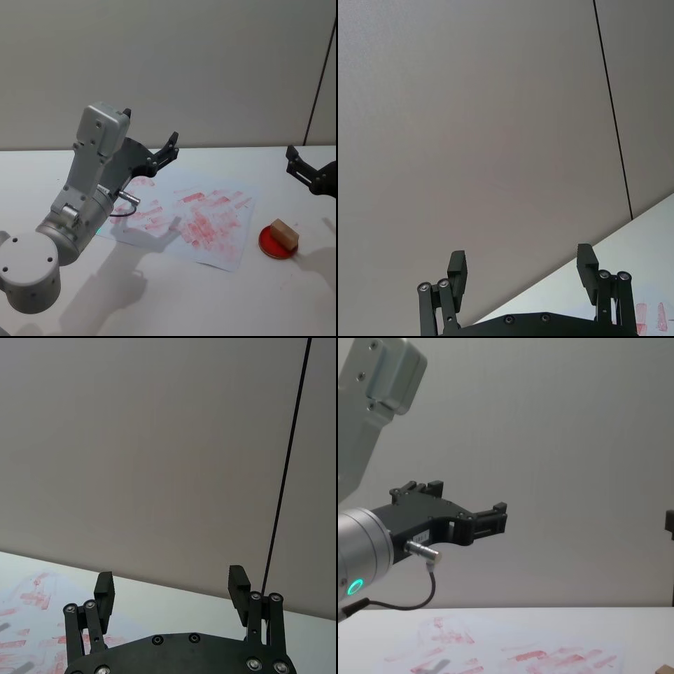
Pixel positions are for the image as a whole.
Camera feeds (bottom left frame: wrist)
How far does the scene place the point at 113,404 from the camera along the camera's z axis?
1.273 ft

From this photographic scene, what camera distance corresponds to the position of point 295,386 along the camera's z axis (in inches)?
12.38

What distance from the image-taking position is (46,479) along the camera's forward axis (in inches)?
18.96

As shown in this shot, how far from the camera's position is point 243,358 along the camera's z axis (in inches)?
12.53

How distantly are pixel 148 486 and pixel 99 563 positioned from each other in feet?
0.650

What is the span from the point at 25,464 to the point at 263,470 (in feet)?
1.299

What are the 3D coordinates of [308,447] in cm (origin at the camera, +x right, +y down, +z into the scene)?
(17.1, -7.2, 33.6)

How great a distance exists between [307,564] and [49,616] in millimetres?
390

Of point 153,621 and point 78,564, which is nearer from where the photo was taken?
point 153,621

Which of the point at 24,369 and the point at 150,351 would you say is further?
the point at 24,369

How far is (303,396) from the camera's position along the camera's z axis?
0.316 m

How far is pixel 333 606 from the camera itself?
1.364 ft

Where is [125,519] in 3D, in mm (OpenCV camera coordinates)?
(-72, 23, 467)

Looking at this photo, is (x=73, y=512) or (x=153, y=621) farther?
(x=73, y=512)

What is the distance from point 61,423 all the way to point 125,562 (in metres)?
0.262

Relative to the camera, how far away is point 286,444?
1.124ft

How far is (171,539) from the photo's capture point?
455 millimetres
